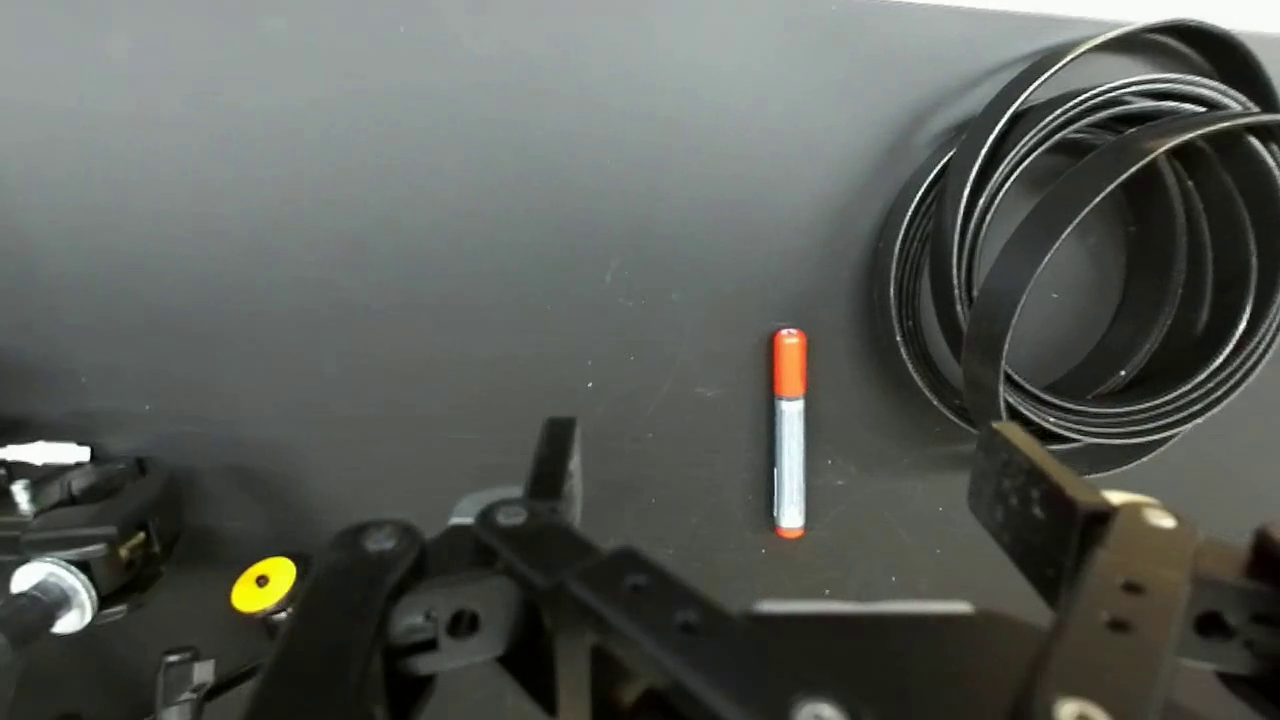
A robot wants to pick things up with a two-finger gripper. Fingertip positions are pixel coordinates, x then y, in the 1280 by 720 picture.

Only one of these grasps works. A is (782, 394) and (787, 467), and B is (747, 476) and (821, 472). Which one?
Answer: B

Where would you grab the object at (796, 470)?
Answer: [[755, 434], [814, 428]]

